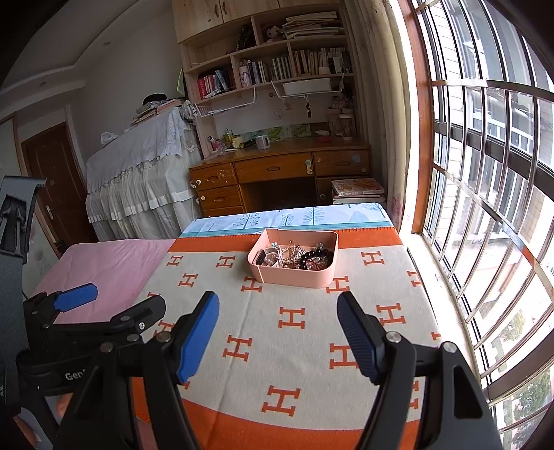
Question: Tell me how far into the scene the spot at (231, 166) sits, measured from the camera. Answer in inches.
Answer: Close to 49.7 in.

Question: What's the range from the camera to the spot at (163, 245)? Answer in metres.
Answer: About 0.882 m from the camera.

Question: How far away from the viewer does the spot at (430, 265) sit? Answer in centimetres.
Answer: The spot at (430, 265) sits about 78.5 cm away.

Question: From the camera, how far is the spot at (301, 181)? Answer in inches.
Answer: Depth: 61.8 in.

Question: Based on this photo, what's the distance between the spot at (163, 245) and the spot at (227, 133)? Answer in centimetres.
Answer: Around 115.0 cm.

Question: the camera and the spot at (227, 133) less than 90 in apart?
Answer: yes

